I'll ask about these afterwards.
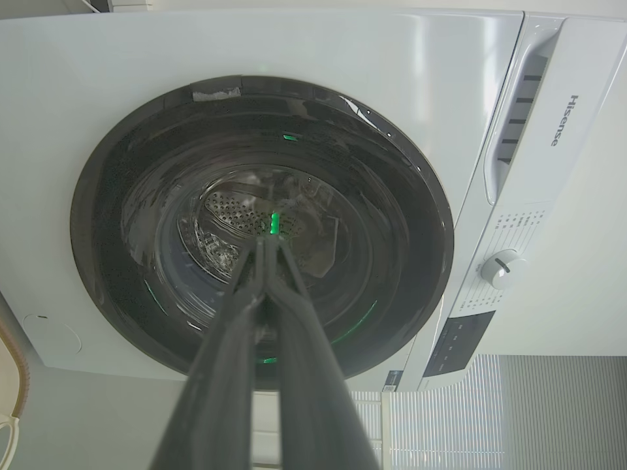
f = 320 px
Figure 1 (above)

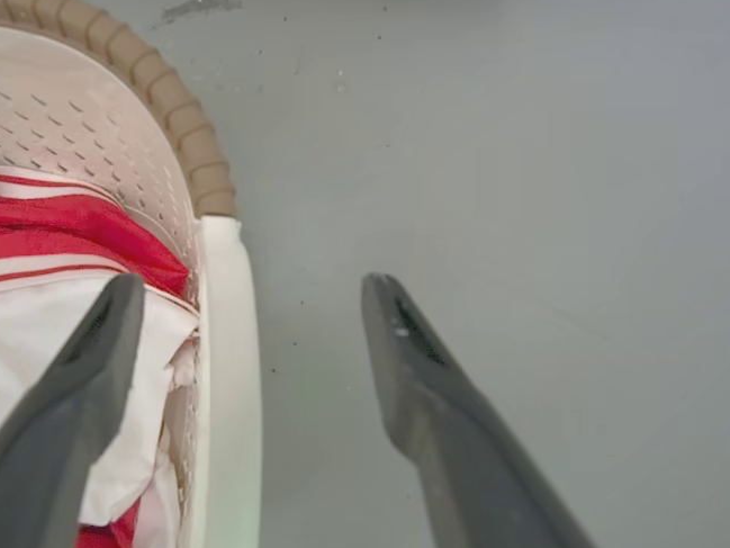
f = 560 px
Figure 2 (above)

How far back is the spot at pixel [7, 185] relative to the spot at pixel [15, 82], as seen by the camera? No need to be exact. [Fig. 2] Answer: 4 centimeters
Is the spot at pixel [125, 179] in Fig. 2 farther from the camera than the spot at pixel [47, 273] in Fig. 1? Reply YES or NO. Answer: NO
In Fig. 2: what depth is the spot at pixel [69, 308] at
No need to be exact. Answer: 21 centimeters
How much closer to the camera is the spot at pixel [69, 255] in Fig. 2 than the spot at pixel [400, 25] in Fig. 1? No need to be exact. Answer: 9 centimeters
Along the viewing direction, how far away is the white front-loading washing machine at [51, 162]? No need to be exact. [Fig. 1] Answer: 36 centimeters
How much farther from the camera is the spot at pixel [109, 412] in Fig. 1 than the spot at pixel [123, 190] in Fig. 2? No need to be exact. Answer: 54 centimeters
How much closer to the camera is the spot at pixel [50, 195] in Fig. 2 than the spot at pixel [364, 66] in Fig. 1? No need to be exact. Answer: 9 centimeters
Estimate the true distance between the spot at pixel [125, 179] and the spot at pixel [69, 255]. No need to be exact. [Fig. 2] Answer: 4 centimeters
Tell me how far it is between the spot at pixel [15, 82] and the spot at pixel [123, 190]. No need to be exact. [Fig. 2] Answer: 6 centimeters
